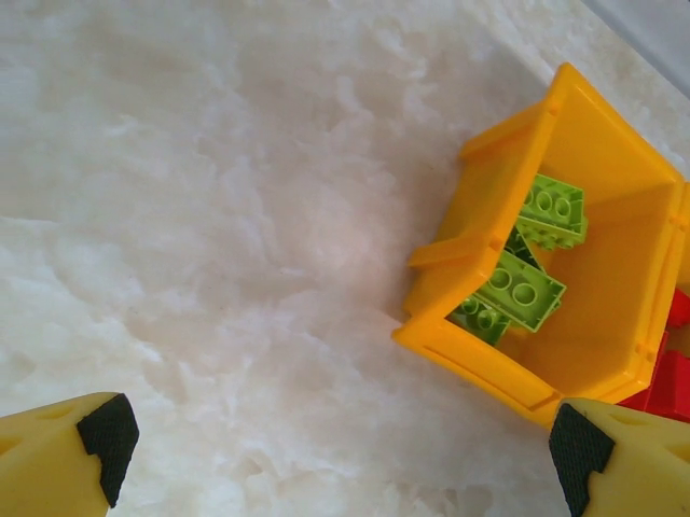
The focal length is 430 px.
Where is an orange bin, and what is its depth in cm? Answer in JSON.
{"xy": [593, 350], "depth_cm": 25.4}
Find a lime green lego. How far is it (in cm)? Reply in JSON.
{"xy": [552, 221], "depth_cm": 27.6}
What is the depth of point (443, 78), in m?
0.305
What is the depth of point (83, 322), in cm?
20.4
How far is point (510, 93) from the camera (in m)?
0.329
